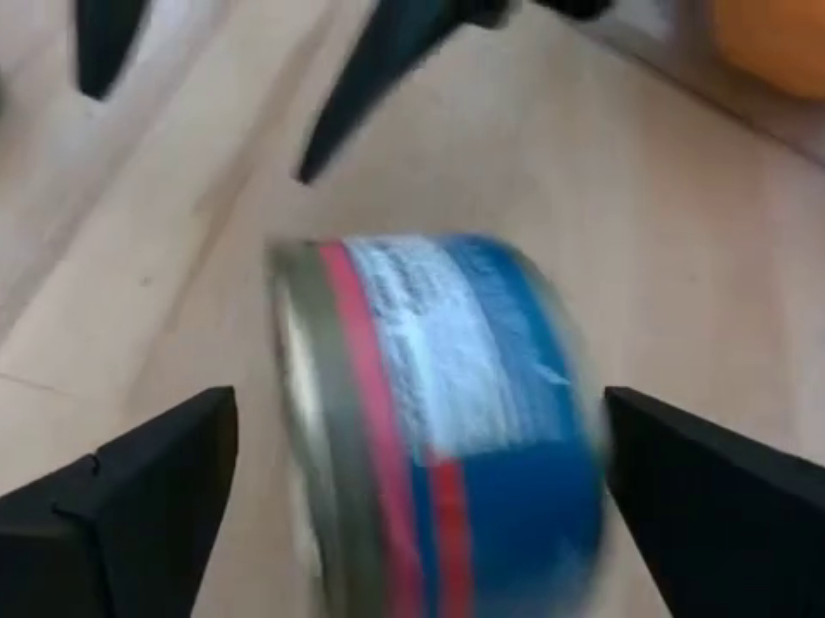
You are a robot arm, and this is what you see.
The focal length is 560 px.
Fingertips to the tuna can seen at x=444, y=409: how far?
3.0 cm
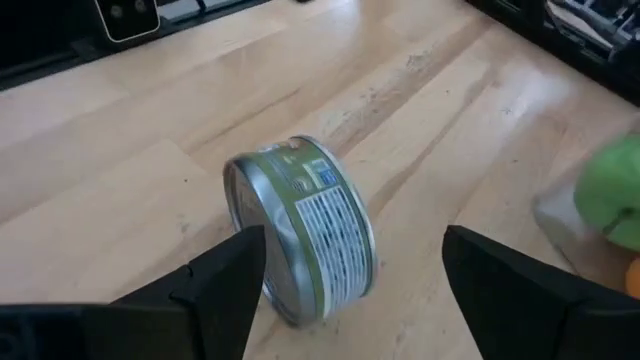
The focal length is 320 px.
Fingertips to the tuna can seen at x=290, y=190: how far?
2.9 cm
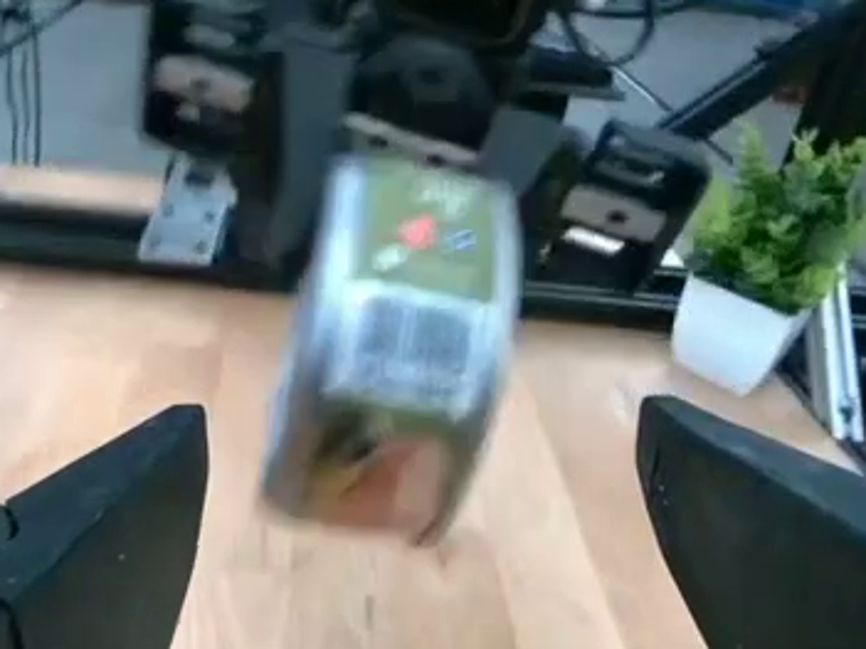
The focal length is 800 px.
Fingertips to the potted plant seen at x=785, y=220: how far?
42.9 cm
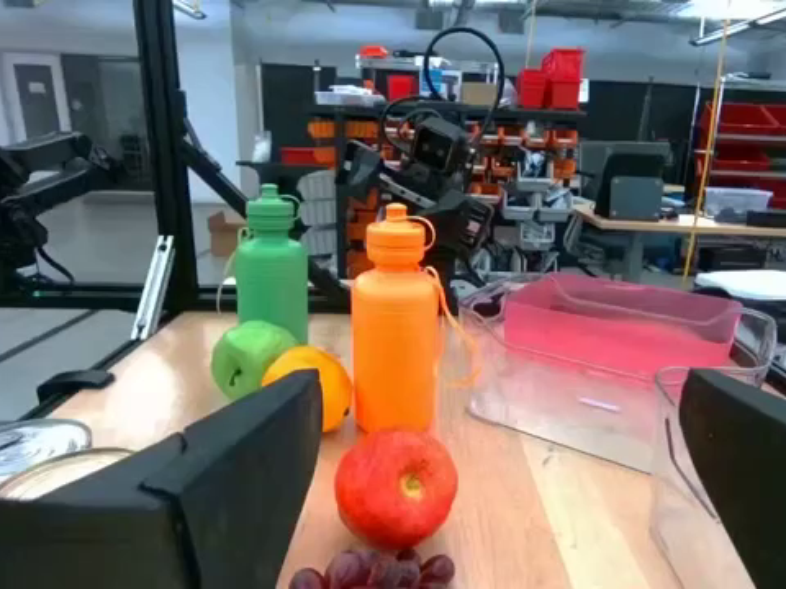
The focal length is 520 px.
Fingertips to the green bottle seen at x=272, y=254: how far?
43.4 cm
